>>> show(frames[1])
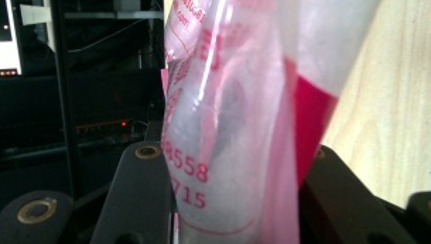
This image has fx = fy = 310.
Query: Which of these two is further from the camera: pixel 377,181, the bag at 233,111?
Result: Pixel 377,181
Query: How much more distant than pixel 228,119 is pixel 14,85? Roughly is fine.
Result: 1754 mm
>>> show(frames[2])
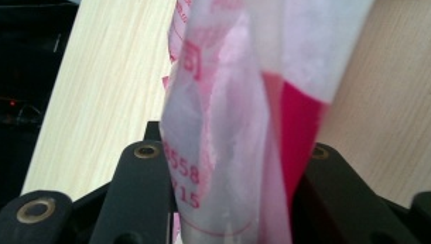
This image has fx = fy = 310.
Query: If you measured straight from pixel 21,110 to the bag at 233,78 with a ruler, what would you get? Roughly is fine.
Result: 1928 mm
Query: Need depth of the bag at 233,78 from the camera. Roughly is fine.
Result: 58 mm
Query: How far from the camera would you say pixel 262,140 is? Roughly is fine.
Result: 59 mm
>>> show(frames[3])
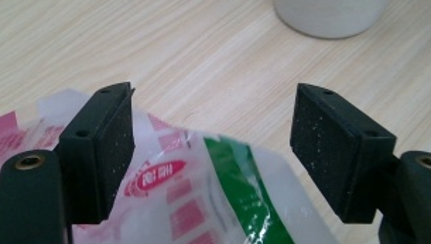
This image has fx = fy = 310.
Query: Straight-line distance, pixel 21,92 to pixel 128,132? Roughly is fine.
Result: 168 mm
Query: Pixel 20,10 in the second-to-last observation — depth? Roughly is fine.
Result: 1550 mm
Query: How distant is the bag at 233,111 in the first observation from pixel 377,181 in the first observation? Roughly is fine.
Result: 206 mm
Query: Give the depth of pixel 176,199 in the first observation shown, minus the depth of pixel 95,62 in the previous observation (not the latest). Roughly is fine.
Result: -301 mm
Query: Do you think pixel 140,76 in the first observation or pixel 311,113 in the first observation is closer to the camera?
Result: Pixel 311,113 in the first observation
